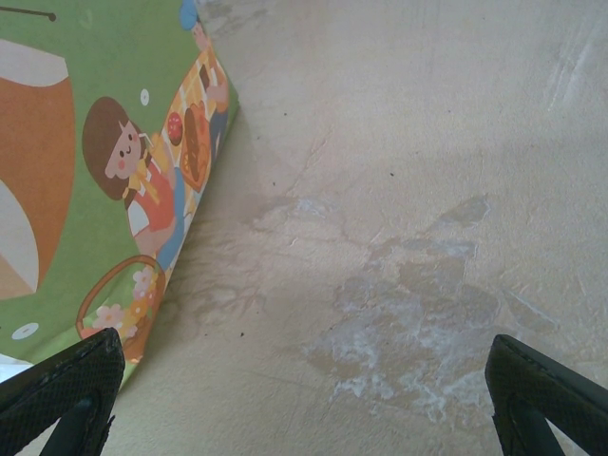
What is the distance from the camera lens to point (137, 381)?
0.159 metres

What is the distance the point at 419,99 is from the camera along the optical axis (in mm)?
243

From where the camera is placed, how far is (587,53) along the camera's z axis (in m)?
0.243

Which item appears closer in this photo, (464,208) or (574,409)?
(574,409)

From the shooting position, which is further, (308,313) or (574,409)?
(308,313)

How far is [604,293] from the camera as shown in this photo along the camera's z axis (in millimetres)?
150

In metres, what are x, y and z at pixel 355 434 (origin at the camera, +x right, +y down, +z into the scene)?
(0.020, 0.076, 0.135)

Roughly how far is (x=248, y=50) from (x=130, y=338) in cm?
26.2

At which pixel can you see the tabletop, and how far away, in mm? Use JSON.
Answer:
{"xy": [427, 313], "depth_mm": 157}

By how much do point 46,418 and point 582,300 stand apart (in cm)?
18.0

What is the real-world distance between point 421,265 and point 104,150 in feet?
0.446

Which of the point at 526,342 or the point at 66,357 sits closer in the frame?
the point at 66,357

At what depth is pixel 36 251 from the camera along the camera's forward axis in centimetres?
10.5

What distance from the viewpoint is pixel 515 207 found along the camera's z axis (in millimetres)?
181

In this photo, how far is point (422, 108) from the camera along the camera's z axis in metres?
0.237

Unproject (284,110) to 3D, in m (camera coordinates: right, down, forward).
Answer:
(-0.012, -0.080, 0.259)

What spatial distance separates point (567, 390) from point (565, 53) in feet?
0.866

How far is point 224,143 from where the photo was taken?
9.75 inches
